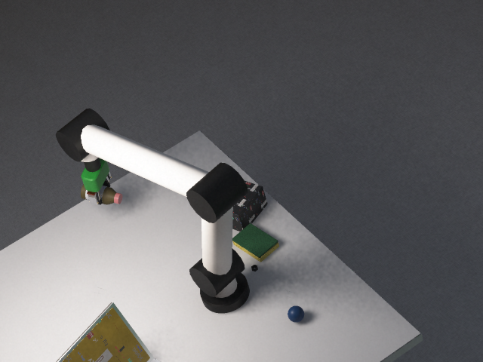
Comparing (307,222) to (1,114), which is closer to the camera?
(307,222)

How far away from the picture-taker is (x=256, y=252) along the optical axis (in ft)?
10.70

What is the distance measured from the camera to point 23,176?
4931 mm

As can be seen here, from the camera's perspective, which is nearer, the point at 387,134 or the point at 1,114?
the point at 387,134

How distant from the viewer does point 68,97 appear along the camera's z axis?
5.24m

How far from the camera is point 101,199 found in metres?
3.39

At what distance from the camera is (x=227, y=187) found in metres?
2.79

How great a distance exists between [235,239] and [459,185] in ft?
4.34

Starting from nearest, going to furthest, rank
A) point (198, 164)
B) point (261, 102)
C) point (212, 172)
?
point (212, 172), point (198, 164), point (261, 102)

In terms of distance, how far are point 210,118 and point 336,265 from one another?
1.84 metres

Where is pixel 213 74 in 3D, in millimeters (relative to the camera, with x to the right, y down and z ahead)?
(-120, -454, 5133)

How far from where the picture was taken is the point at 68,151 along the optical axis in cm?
319.4

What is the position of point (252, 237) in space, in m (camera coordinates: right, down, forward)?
(0.030, 0.156, 3.304)

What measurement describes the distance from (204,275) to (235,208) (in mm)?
313

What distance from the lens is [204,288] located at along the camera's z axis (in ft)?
10.29

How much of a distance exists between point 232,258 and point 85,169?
1.651 feet

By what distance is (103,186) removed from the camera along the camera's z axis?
133.80 inches
